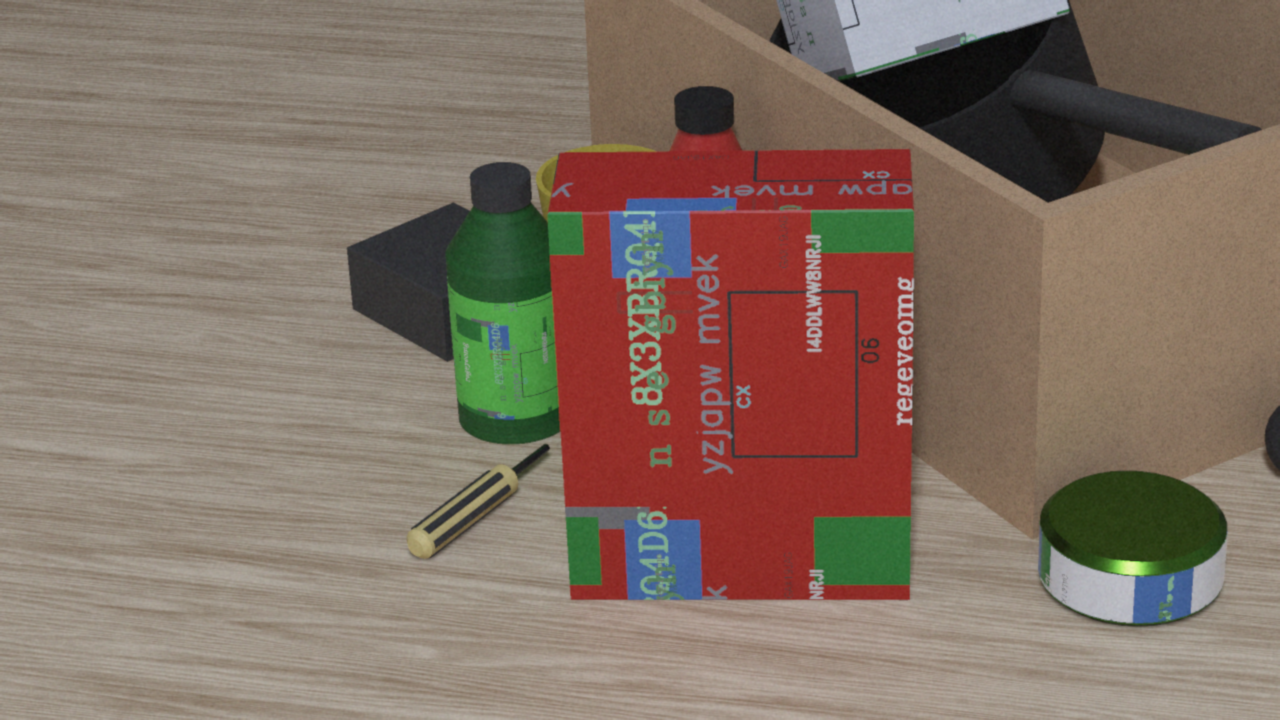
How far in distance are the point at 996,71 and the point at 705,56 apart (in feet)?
0.76

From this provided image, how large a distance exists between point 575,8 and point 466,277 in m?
0.56

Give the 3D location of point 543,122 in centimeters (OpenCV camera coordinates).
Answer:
(-6.0, -14.7, 180.4)

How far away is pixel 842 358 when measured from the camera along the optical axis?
1.28 meters

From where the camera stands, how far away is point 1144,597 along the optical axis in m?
1.31

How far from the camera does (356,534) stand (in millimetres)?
1409

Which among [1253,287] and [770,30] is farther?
[770,30]

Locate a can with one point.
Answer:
(1132, 548)

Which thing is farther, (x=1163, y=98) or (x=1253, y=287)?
(x=1163, y=98)

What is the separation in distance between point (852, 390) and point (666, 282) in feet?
0.32

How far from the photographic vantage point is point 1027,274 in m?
1.32

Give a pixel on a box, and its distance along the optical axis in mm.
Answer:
(735, 372), 1287 mm

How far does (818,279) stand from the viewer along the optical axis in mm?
1261

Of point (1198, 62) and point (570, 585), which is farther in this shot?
point (1198, 62)

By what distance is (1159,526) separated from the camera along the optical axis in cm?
132.6

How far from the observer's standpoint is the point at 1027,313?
4.366 feet

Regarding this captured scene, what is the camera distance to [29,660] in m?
1.33

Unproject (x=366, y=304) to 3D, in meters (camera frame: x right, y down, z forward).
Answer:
(-0.149, -0.030, 1.590)

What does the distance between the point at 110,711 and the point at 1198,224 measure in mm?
543
